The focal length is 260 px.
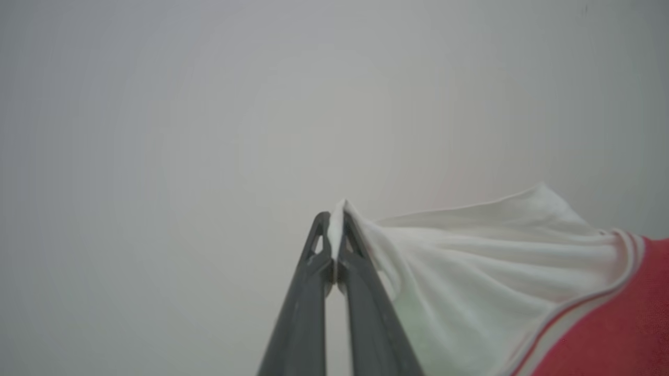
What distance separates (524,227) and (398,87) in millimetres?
260

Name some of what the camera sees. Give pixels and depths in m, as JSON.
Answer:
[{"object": "garment", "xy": [497, 271], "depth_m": 0.227}]

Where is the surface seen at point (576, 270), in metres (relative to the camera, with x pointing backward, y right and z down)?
(-0.234, 0.236, 0.090)

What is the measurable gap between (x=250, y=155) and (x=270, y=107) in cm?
8.0

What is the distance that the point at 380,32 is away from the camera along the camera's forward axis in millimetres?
401

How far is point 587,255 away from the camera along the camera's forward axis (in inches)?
9.23

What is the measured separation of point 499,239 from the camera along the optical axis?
23.7 centimetres

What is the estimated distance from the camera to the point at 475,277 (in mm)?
220

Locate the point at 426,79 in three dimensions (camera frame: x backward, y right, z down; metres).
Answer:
(-0.399, 0.148, -0.155)

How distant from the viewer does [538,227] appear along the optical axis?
0.24 meters

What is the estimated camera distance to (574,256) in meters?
0.23

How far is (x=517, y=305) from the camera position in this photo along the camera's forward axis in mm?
225

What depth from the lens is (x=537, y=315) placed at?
0.739 feet
